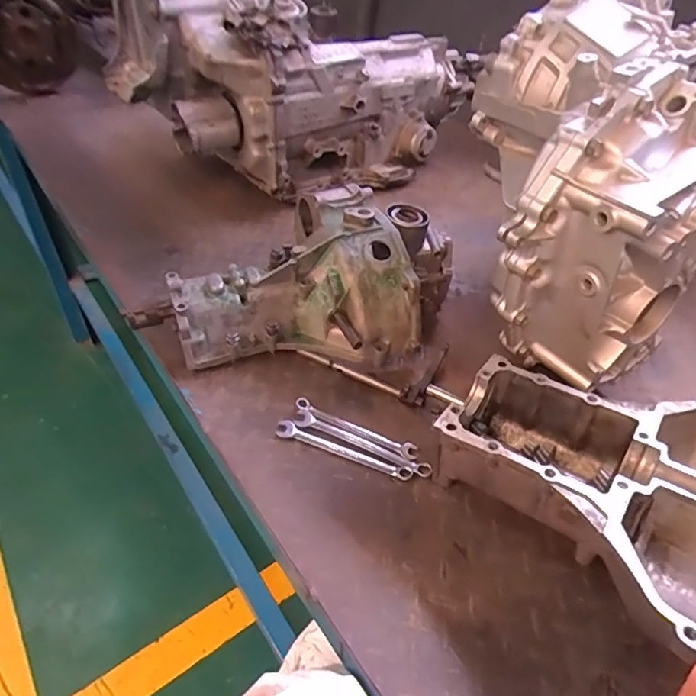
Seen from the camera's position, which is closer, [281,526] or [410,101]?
[281,526]

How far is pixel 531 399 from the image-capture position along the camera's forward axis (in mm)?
559

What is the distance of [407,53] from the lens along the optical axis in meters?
1.00

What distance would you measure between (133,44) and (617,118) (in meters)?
0.84

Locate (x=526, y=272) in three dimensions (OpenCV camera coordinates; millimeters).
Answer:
(192, -80, 551)

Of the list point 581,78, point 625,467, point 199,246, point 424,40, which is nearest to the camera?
point 625,467

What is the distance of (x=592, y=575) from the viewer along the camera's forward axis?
1.640 feet

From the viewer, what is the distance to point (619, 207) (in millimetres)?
462

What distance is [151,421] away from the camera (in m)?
1.10

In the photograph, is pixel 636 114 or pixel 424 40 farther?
pixel 424 40

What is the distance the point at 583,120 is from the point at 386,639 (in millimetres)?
510

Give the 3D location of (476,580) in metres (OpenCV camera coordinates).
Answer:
(0.121, 0.218, 0.483)

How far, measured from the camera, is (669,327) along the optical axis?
0.81 m

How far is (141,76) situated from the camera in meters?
0.98

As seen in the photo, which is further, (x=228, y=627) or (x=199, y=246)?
(x=228, y=627)

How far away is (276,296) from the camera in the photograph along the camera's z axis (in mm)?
664

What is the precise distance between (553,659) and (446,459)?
0.19 meters

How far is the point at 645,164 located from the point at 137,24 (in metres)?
0.83

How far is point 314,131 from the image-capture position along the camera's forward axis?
0.95m

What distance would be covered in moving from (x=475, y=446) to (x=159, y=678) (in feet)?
2.88

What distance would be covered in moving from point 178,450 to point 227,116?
655 mm

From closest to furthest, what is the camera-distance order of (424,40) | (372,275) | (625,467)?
(625,467) < (372,275) < (424,40)

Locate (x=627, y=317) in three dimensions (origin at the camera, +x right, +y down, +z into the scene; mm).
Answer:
(307, -34, 565)
